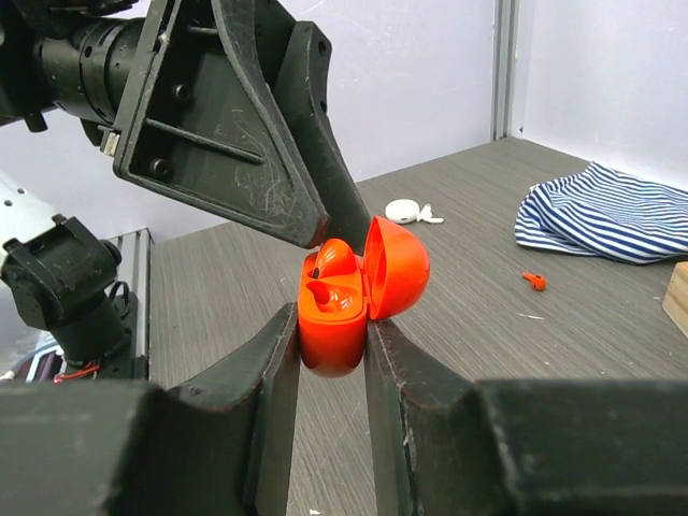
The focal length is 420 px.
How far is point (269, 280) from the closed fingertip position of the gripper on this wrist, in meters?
0.402

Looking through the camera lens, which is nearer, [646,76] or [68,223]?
[68,223]

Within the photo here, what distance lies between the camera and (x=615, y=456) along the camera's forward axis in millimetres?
30

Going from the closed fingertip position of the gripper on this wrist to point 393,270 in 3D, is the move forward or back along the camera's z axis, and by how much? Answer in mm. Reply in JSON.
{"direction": "back", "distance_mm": 32}

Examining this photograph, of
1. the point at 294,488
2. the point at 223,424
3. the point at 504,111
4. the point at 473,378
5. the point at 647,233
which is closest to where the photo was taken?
the point at 223,424

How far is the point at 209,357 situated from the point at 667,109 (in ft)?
2.235

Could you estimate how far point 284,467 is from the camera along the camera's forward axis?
101 millimetres

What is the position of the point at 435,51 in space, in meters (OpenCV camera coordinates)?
(0.175, -0.378, 0.749)

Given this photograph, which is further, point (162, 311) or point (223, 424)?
point (162, 311)

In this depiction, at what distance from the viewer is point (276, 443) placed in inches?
3.49

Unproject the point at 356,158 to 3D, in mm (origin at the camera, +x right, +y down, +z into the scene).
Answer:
(34, -196, 794)

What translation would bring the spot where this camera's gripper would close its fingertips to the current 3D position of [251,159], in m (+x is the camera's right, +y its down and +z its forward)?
(-0.029, -0.055, 0.001)

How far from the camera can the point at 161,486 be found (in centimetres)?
4.1

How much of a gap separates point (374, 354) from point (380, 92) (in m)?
0.729

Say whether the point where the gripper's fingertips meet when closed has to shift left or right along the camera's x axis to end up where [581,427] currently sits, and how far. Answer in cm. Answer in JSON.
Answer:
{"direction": "right", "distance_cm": 2.0}

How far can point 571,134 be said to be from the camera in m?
0.734

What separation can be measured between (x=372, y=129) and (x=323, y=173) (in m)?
0.631

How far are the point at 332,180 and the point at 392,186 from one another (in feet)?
1.807

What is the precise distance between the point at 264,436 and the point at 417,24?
0.792 meters

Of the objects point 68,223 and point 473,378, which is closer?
point 473,378

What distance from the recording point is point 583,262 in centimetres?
47.1

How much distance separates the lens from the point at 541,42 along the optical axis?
0.733 metres

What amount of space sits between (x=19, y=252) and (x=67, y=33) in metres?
0.248

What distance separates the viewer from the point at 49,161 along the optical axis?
2.070 ft

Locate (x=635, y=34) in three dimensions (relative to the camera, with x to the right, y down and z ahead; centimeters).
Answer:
(41.8, -32.0, 58.7)

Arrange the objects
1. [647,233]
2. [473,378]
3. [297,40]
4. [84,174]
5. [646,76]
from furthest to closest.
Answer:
[84,174] → [646,76] → [647,233] → [473,378] → [297,40]

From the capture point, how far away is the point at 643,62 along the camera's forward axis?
1.931 feet
